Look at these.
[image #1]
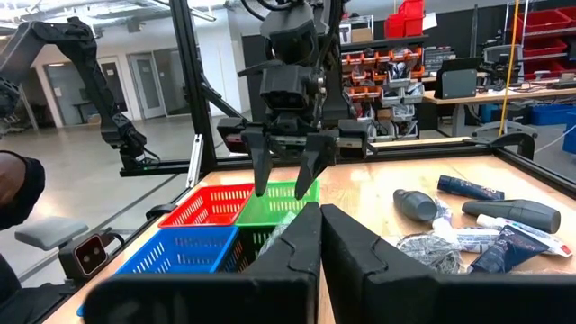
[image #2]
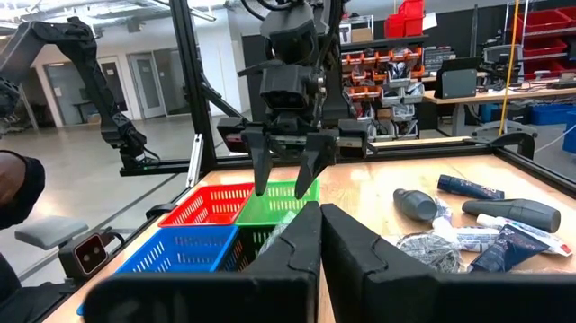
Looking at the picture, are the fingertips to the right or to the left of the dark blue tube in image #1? left
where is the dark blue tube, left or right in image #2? right
